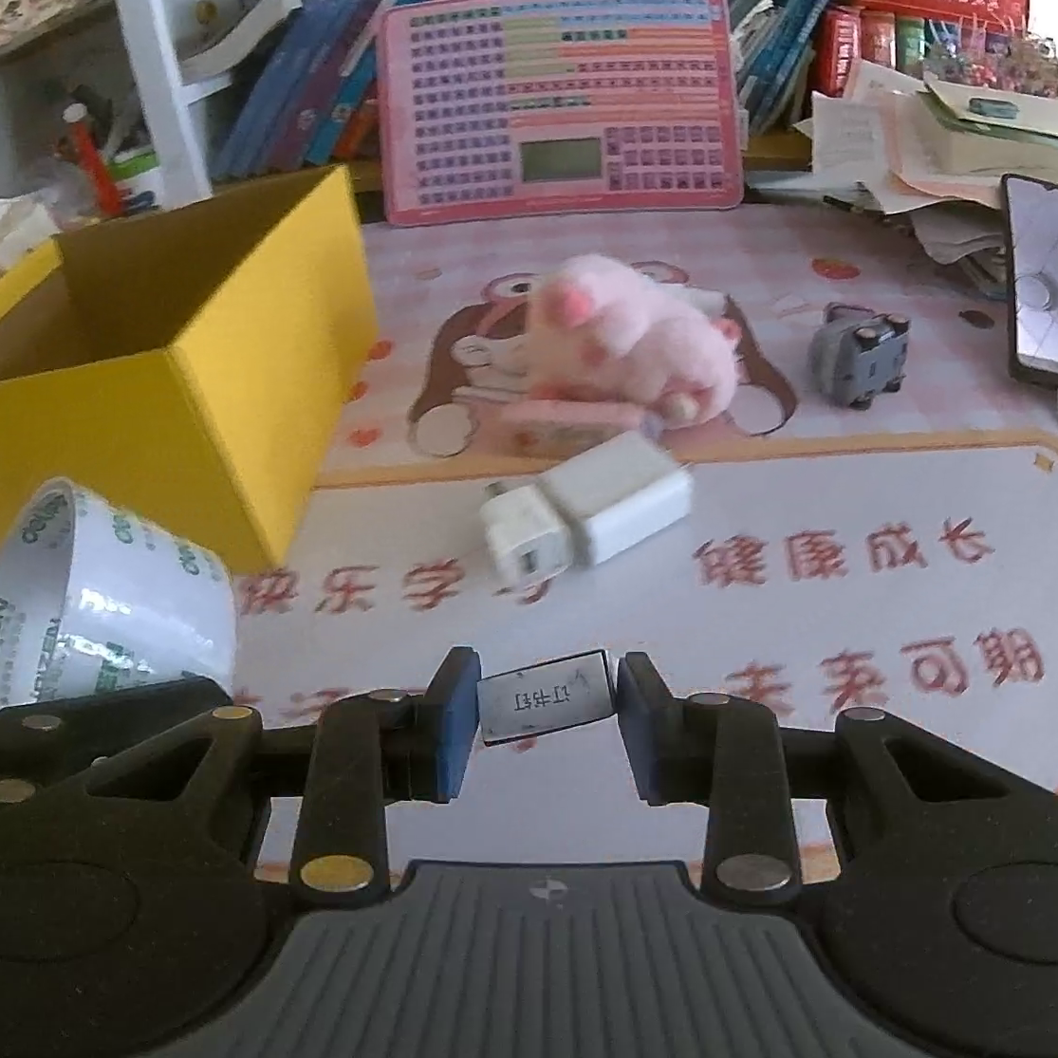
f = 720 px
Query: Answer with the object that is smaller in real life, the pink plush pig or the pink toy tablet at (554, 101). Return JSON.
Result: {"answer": "pink plush pig"}
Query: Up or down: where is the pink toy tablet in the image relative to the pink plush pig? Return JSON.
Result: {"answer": "up"}
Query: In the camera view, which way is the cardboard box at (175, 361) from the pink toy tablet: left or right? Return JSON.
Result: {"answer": "left"}
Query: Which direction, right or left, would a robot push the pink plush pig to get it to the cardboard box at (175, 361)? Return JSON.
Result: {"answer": "left"}
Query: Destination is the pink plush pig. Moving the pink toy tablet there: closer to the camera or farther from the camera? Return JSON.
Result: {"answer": "closer"}
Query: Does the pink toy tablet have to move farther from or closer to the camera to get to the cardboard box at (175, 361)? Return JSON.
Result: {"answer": "closer"}
